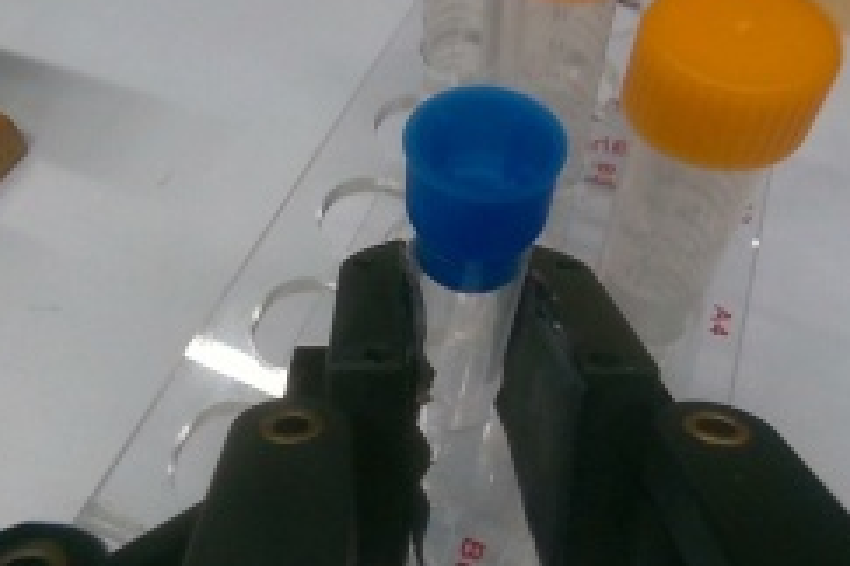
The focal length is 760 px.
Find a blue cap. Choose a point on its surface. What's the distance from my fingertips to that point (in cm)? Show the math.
Where the fingertips would meet: pixel (443, 312), depth ≈ 11.2 cm
Blue cap: pixel (484, 138), depth ≈ 6.5 cm
Forward = object depth - fingertip depth = 6.5 - 11.2 = -4.7 cm
Right of the fingertips ≈ 0.0 cm
Down from the fingertips ≈ -1.8 cm
Total distance = sqrt(forward^2 + right^2 + down^2) = sqrt((-4.7)^2 + 0.0^2 + (-1.8)^2) = 5.0 cm
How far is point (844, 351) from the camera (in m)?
0.192
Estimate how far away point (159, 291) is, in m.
0.213
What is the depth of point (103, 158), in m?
0.245
